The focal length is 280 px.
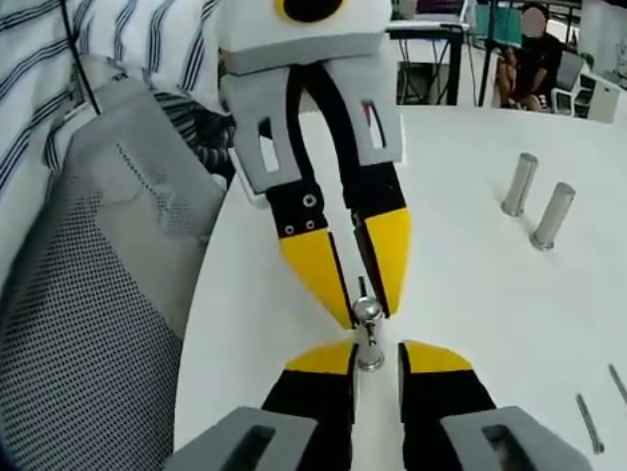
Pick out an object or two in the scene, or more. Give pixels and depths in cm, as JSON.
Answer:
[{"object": "upright metal pin", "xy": [371, 319], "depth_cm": 11.8}]

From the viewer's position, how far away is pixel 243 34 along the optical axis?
9.0cm

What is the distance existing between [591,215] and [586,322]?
16.8 centimetres

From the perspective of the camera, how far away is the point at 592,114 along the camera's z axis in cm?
172.5

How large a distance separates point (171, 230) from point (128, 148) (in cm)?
9.4

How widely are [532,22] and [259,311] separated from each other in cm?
215.5

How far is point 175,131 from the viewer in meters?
0.282

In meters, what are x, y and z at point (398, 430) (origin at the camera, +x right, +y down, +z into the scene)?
(0.041, 0.111, 0.126)

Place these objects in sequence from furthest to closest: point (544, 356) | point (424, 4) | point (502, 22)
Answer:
1. point (502, 22)
2. point (424, 4)
3. point (544, 356)

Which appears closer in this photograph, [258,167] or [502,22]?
[258,167]

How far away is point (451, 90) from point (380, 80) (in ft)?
2.474

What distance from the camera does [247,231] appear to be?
27.1 cm

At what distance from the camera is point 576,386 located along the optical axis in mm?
105

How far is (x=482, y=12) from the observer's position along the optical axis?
113.2cm

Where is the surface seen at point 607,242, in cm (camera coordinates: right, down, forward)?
(30.9, 1.4, 17.9)

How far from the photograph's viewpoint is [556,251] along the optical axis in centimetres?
19.1

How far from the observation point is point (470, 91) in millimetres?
1570

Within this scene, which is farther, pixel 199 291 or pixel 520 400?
pixel 199 291
